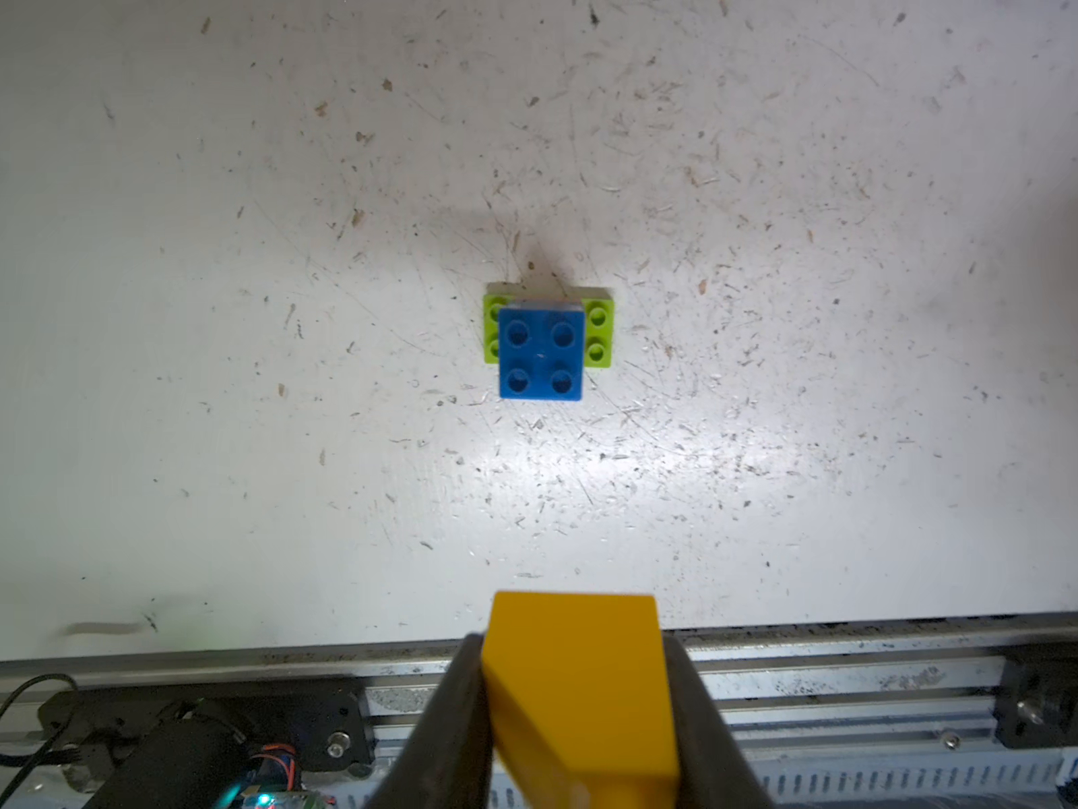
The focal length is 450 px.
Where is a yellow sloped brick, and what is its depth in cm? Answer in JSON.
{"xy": [582, 714], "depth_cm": 6.7}
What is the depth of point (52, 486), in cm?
25.0
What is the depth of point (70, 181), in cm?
20.9
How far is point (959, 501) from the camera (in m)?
0.255
